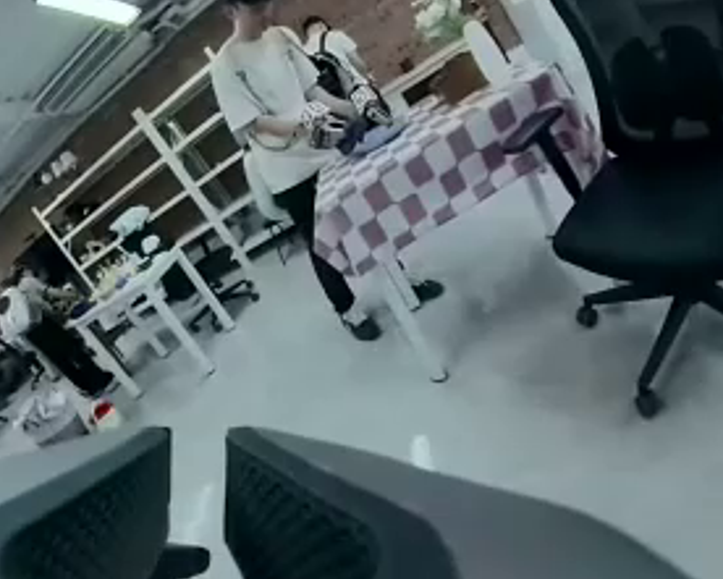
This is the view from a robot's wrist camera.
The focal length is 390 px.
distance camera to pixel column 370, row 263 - 1.30 m
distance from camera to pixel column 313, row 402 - 1.85 m
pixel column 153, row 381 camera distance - 2.84 m
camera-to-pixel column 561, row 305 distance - 1.59 m
